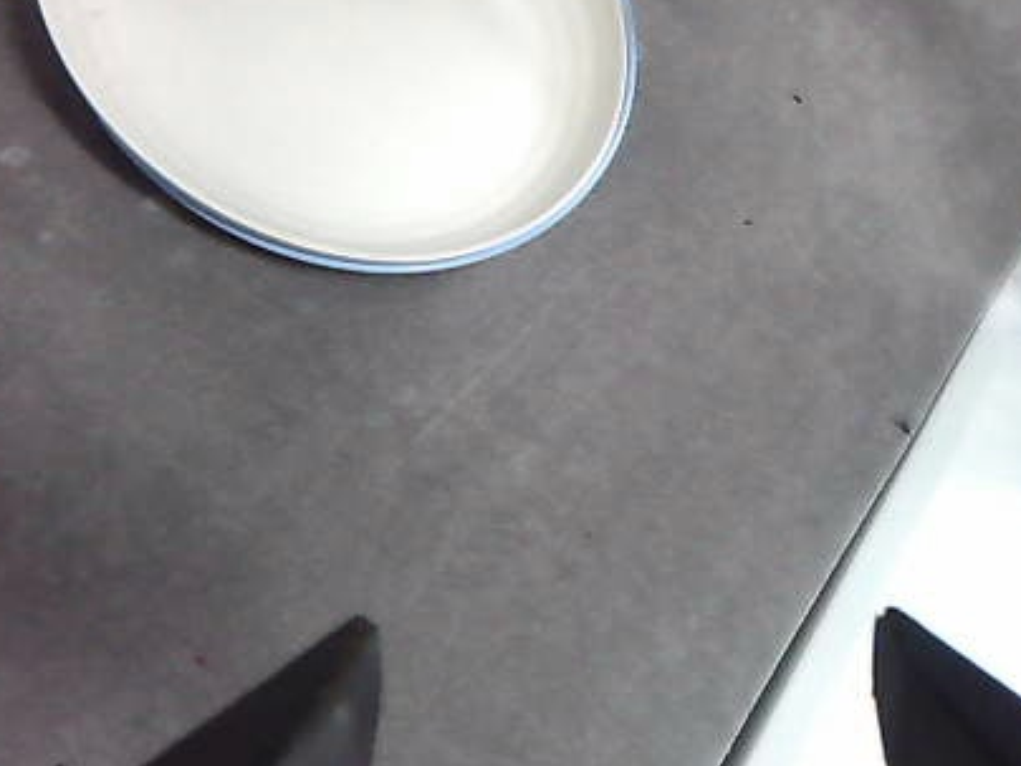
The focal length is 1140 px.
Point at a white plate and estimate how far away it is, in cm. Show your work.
Position in the image: (307, 3)
Opposite edges: (41, 17), (628, 17)
Apparent size = 628 - 41 = 587 px
True size ≈ 21.1 cm
Distance from the camera = focal length × true size / apparent size = 1140 × 21.1 / 587 = 41.0 cm
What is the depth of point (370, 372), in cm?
38.4
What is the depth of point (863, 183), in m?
0.518
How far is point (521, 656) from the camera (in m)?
0.365
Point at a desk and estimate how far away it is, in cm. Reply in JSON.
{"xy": [562, 420], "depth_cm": 40.6}
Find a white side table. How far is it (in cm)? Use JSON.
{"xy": [948, 547], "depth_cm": 45.2}
